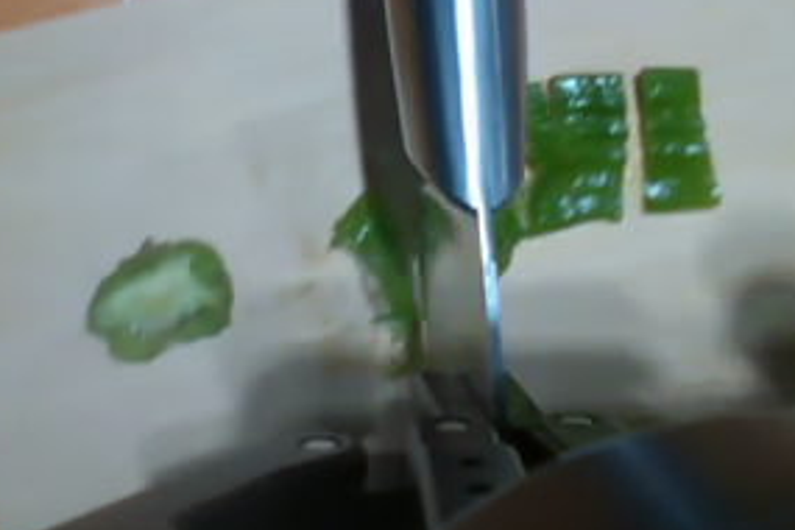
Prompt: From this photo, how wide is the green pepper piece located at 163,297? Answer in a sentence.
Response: Edge to edge, the green pepper piece located at 163,297 spans 2.5 cm.

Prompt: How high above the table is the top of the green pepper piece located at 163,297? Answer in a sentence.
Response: Measured up from the table, the highest point of the green pepper piece located at 163,297 is at 2.0 cm.

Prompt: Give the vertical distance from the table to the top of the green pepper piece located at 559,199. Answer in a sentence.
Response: The top of the green pepper piece located at 559,199 is 2.1 cm above the table.

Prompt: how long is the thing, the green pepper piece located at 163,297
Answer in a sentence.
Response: The overall length of the green pepper piece located at 163,297 works out to 3.7 cm.

